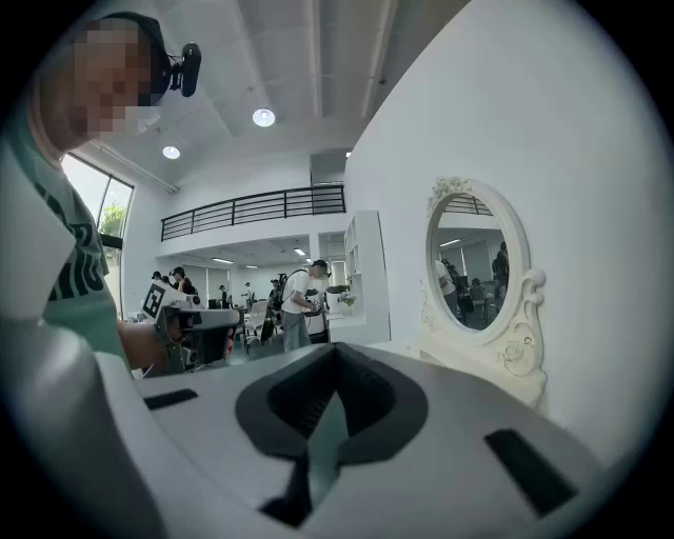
How far does the camera sit from the point at <376, 264>?
(A) 2.97 m (B) 1.55 m
B

How far does the camera sit from the point at <387, 123>?
(A) 0.25 m (B) 0.50 m (C) 1.01 m (D) 2.03 m
C

How far does the camera sit from the point at <478, 298>?
(A) 0.82 m (B) 0.51 m
B

How far does the camera sit from the point at <393, 321>?
(A) 2.43 m (B) 1.42 m
B

How far does the camera sit from the point at <217, 178>?
(A) 1.73 m (B) 3.69 m (C) 0.81 m
B

How far does the camera sit from the point at <257, 342>?
(A) 4.31 m (B) 6.48 m (C) 2.87 m (D) 9.74 m
C

I'd like the distance from the camera to the point at <219, 187>.
(A) 7.90 m (B) 3.68 m (C) 5.40 m
B

